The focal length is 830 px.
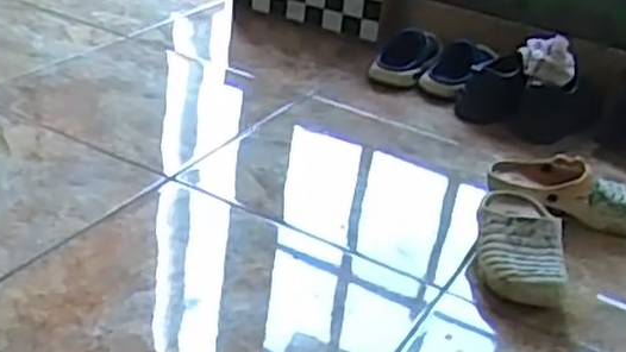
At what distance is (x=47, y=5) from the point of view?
168.6 centimetres

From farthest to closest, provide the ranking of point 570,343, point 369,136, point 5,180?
point 369,136 → point 5,180 → point 570,343

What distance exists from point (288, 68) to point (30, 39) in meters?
0.482

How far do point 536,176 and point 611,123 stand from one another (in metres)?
0.331

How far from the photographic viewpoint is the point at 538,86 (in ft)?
4.563

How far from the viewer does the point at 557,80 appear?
1.380 m

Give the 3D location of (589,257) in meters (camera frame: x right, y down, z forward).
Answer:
(0.355, 0.106, 1.096)

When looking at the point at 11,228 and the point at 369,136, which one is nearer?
the point at 11,228

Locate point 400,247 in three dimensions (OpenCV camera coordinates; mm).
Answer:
(205, 171, 1976)

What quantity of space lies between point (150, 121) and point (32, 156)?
0.723ft

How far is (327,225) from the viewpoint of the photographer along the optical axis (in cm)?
209.4

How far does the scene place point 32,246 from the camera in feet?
3.112

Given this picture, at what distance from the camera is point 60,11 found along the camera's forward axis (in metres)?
1.661

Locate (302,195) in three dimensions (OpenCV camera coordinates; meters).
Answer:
(-0.027, 0.051, 2.127)

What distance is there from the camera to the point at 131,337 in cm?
83.6

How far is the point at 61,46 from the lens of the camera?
149.6 centimetres

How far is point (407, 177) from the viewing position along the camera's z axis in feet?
6.480

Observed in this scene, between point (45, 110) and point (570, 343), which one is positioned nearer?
point (570, 343)

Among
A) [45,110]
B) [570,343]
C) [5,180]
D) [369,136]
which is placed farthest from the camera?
[369,136]

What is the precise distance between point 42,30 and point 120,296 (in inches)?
33.26

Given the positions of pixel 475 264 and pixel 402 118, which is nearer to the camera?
pixel 475 264

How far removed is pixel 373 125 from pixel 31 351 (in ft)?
2.482

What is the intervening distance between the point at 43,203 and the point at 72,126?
0.211m
